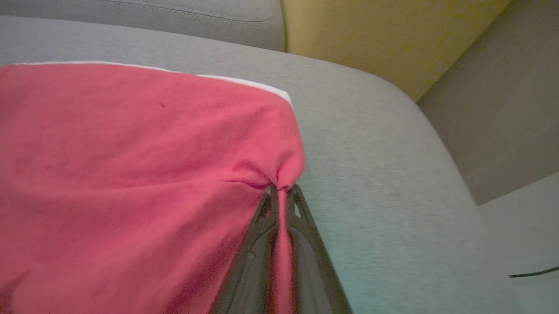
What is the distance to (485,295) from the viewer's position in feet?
0.494

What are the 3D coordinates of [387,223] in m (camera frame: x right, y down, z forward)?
(0.081, 0.037, 0.161)

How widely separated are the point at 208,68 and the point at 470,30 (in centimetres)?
40.2

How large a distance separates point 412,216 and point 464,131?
1.295 ft

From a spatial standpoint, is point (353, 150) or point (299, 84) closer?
point (353, 150)

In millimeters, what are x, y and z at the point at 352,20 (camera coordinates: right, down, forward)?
(112, -238, 327)

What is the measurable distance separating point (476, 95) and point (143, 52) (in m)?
0.551

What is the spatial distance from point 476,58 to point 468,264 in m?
0.431

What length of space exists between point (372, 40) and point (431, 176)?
0.839 ft

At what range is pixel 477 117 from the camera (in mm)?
407

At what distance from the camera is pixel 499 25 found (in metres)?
0.343

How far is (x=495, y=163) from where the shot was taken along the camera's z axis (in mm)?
382

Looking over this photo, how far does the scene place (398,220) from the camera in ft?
0.544

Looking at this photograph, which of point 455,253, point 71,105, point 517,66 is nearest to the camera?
point 71,105

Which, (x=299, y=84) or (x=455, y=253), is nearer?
(x=455, y=253)

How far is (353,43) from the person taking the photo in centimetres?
35.0

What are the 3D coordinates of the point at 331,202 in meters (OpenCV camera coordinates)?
(0.038, 0.020, 0.160)

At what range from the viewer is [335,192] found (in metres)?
0.165

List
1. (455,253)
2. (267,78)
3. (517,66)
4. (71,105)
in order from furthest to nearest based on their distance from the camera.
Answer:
(517,66), (267,78), (455,253), (71,105)

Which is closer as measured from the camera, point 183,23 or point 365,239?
point 365,239

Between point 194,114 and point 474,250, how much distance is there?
244 millimetres

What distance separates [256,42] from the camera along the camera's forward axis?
1.270ft

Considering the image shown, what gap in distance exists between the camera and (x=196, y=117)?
156 millimetres
